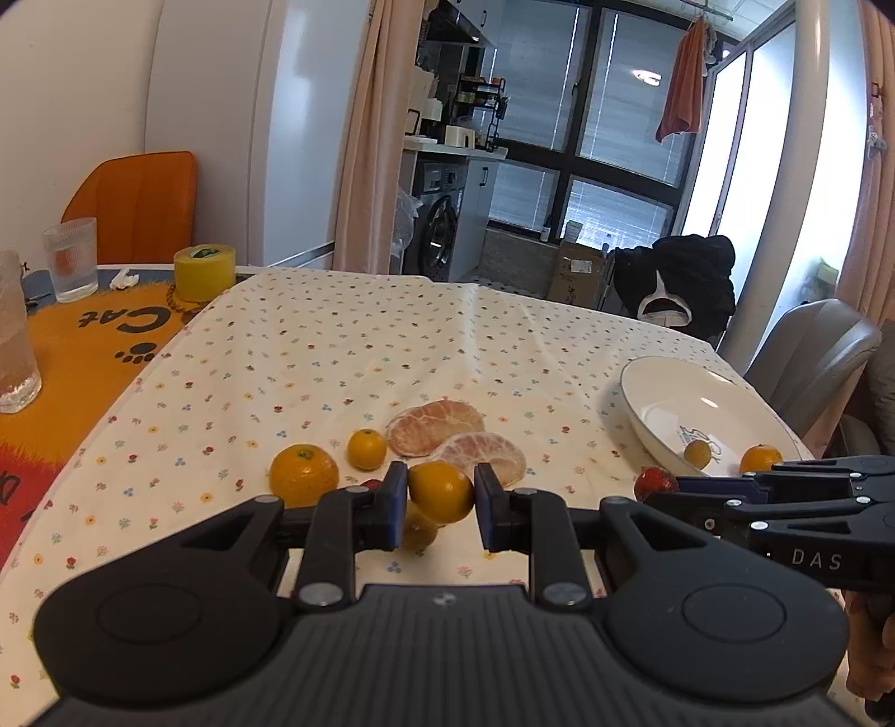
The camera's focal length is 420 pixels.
Keeping the white plate seen at (678, 402) where it is, which way must the small orange fruit seen at (364, 453) be moved to reach it, right or left?
Answer: Right
In this gripper camera view, is the small orange fruit seen at (364, 453) narrow enough to fit between fingers that open to 10 millimeters?
Answer: No
Would getting the white plate seen at (678, 402) to the small orange fruit seen at (364, 453) involve moving it closer to the camera or farther from the camera?
Answer: Closer
